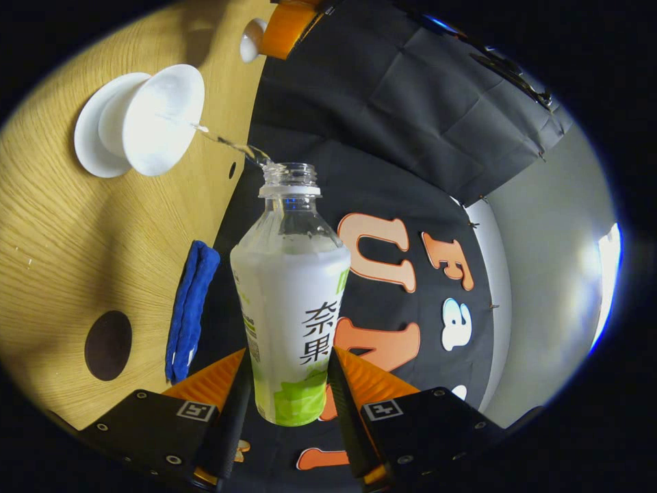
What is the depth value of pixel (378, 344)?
It's about 53.3 centimetres away.

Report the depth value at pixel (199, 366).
That's 38.0 centimetres.

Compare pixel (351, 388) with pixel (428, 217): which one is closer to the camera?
Pixel (351, 388) is in front.

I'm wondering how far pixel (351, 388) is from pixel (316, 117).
That's roughly 87.5 centimetres.

